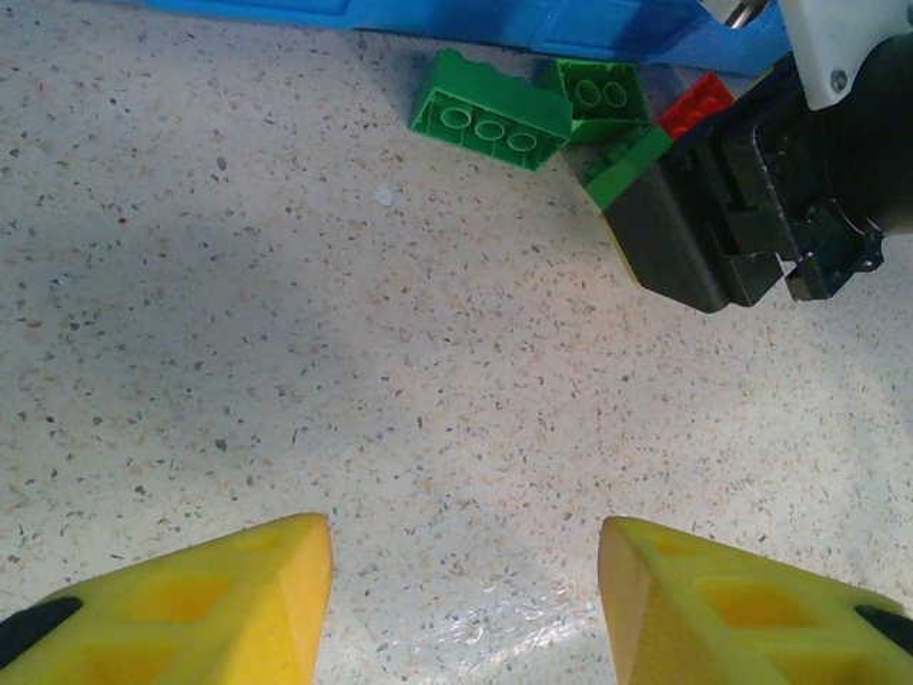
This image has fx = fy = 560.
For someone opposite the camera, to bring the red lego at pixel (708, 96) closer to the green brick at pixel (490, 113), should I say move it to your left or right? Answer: right
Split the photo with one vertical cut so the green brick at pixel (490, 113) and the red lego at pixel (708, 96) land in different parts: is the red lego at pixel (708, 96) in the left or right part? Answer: right
